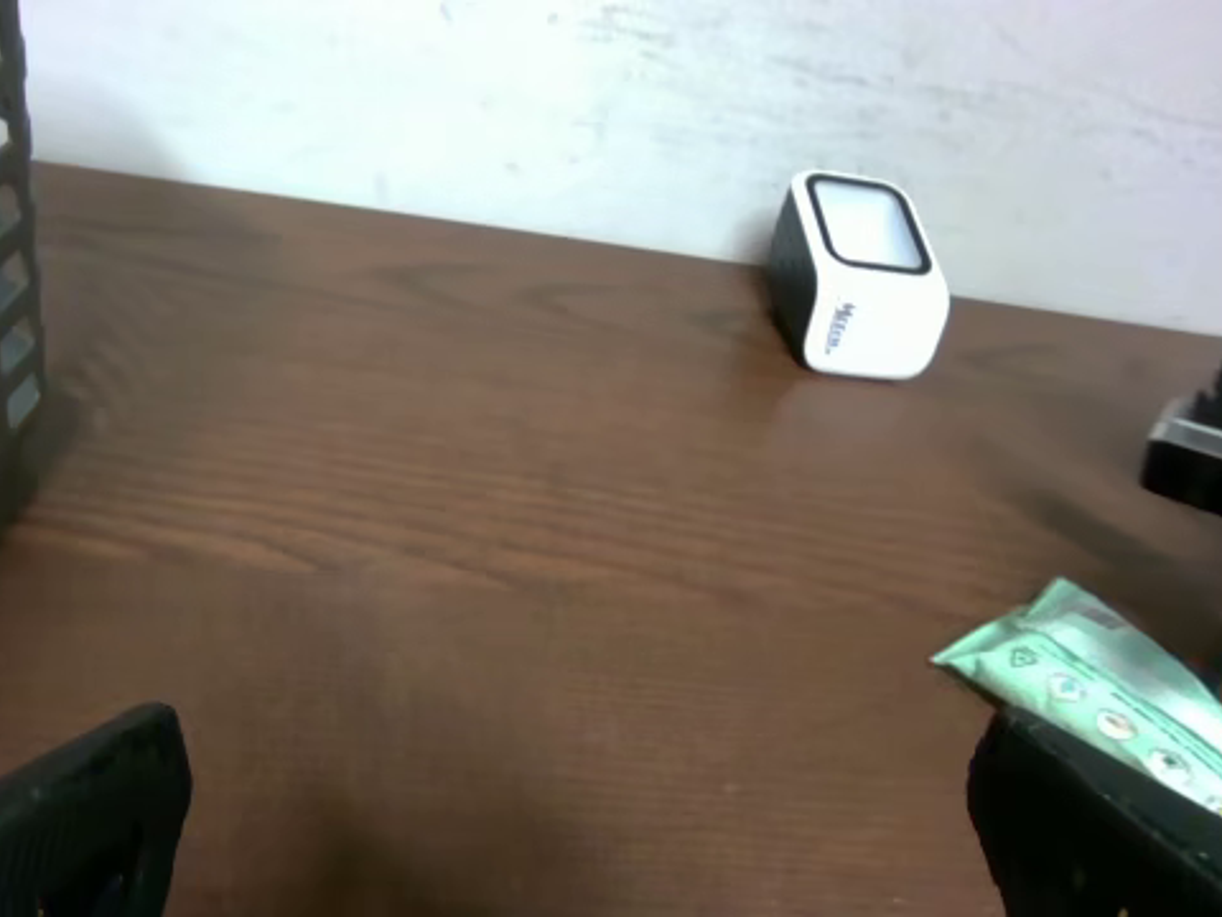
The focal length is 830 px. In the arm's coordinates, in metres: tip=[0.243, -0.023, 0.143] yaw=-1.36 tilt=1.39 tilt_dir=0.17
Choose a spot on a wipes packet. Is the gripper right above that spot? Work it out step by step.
Wipes packet: pixel (1057, 658)
Going straight down, the gripper lands: below the picture
Gap right in the picture ~ 0.213 m
Gap up in the picture ~ 0.149 m
Picture right, in the arm's axes = (cos(yaw), sin(yaw)) = (cos(-1.36), sin(-1.36)) = (0.209, -0.978)
Picture up, in the arm's axes = (-sin(yaw), cos(yaw)) = (0.978, 0.209)
Move = gap right * picture right + gap up * picture up = 0.213 * (0.209, -0.978) + 0.149 * (0.978, 0.209) = (0.190, -0.177) m
New position = tip + move = (0.243, -0.023) + (0.190, -0.177) = (0.433, -0.200) m
Length of the move = sqrt(0.190**2 + (-0.177)**2) = 0.260 m
Lined up (within 0.02 m)? 0.260 >= 0.02, so no
